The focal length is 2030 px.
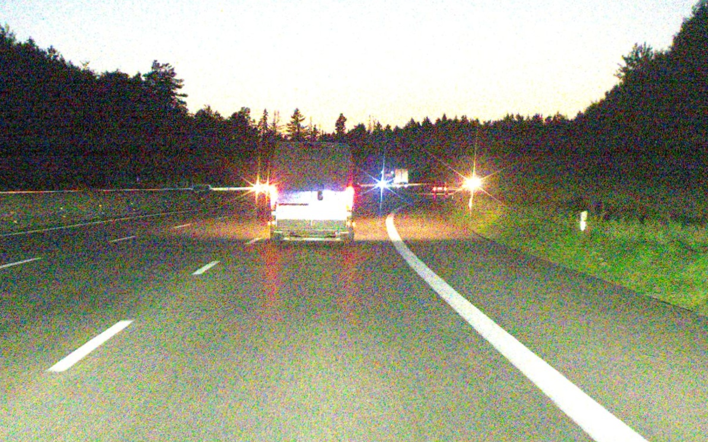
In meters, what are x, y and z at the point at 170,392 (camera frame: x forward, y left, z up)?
(14.67, 1.33, -1.23)

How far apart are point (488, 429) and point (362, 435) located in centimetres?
88

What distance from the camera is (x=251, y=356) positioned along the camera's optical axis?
1781cm

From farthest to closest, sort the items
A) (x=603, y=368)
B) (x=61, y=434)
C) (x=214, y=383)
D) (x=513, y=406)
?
(x=603, y=368) > (x=214, y=383) > (x=513, y=406) > (x=61, y=434)

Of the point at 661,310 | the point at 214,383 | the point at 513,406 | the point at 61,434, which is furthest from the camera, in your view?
the point at 661,310

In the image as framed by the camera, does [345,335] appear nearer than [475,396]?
No

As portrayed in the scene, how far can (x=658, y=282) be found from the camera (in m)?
30.2

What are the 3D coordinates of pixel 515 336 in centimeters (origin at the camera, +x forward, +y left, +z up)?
(2032, -161, -115)

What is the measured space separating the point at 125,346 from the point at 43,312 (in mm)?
4943

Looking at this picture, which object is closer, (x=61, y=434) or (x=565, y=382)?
(x=61, y=434)

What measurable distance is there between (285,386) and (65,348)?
3.71m

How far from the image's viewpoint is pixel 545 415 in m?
13.6

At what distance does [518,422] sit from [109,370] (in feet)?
14.6

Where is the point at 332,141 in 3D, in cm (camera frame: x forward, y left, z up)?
(4671, 49, 182)

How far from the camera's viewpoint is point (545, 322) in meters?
22.6

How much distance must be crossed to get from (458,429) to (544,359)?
202 inches

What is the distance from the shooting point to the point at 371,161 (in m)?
46.7

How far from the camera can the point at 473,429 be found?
12.7 m

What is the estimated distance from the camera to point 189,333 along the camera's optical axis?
20.2 meters

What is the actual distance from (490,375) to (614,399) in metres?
1.79

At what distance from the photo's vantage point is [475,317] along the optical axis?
23277mm

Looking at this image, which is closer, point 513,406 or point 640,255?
point 513,406

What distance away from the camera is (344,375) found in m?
16.1
